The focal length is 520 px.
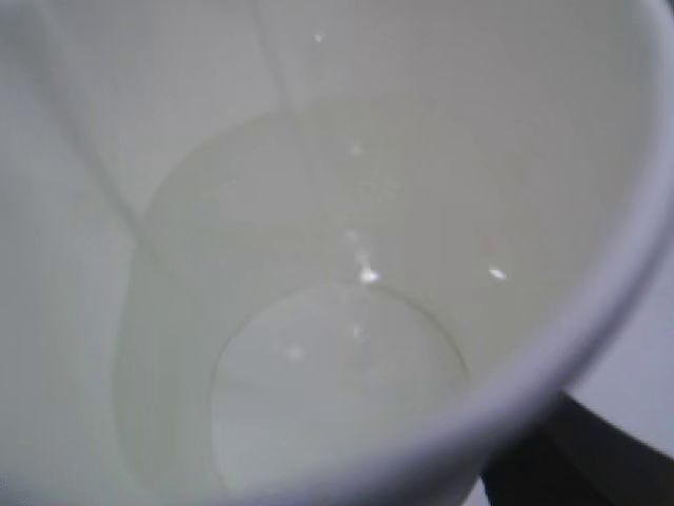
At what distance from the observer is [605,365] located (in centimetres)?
28.6

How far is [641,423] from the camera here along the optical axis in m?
0.262

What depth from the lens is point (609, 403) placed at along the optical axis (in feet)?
0.891

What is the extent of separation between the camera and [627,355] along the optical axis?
28.7 centimetres

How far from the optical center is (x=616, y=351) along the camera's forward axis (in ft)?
0.951
